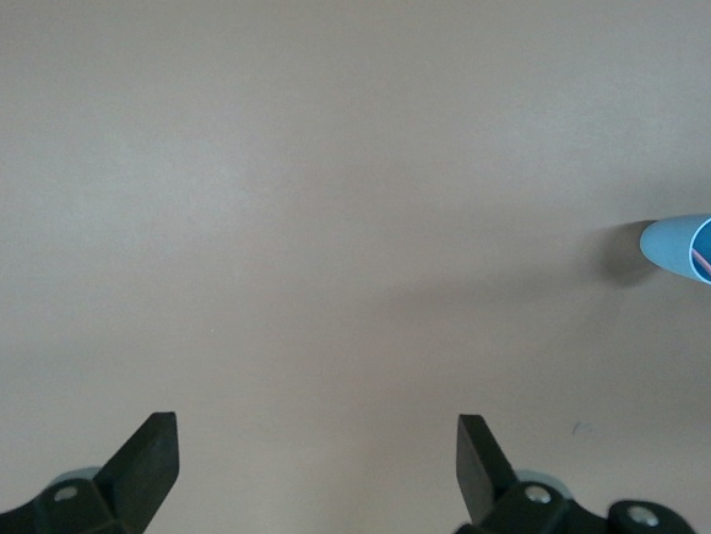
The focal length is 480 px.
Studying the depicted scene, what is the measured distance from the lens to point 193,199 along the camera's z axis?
1.889ft

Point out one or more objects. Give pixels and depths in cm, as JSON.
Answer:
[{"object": "cup", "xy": [685, 247], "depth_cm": 51.1}]

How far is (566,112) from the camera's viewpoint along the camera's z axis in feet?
1.904

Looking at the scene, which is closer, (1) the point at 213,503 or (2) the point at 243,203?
(2) the point at 243,203

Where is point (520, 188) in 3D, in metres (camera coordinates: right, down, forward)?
(0.204, -0.098, 0.591)

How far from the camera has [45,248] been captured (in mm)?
576

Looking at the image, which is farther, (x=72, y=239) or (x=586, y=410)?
(x=586, y=410)

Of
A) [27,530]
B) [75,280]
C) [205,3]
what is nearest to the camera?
[27,530]

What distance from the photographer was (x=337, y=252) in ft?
1.943

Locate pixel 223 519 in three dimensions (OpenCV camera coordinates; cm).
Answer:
(-17.8, 34.0, 63.6)

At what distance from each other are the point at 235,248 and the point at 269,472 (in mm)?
300

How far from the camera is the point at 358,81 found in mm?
565

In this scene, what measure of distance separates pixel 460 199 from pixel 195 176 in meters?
0.326

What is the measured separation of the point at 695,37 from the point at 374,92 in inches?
15.48

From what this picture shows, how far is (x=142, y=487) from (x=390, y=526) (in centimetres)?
60.7

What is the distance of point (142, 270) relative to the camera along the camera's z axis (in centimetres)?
58.5

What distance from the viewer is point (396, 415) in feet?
2.050

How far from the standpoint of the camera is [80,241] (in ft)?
1.892
